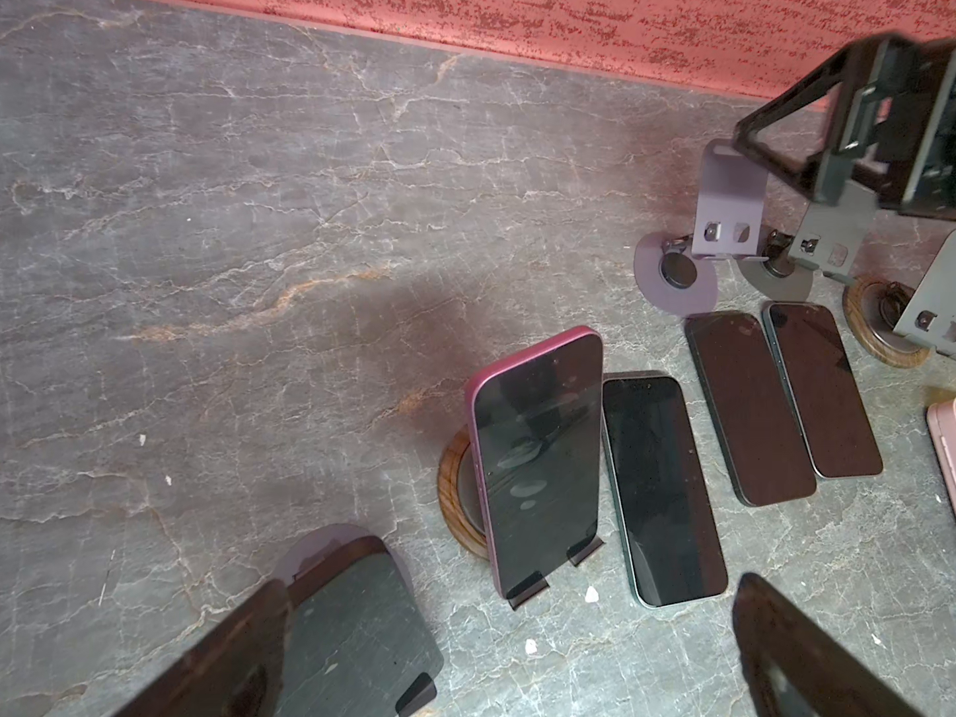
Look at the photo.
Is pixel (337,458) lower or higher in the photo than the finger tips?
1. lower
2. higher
2.
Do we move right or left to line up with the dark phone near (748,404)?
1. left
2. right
2.
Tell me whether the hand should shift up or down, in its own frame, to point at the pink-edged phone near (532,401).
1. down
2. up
1.
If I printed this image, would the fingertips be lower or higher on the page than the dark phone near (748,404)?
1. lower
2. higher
1.
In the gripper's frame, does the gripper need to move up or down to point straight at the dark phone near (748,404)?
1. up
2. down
2.
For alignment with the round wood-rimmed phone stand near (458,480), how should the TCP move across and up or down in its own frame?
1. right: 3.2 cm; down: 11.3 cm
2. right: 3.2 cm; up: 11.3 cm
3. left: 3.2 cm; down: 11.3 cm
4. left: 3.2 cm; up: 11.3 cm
3.
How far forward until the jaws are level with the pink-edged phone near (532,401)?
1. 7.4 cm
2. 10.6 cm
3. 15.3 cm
2.
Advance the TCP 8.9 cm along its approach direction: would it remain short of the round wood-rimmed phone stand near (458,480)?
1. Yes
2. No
1.
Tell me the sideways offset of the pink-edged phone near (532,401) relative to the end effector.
right: 1.1 cm
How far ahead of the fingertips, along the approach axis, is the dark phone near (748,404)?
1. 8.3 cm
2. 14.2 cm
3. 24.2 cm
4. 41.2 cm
3.
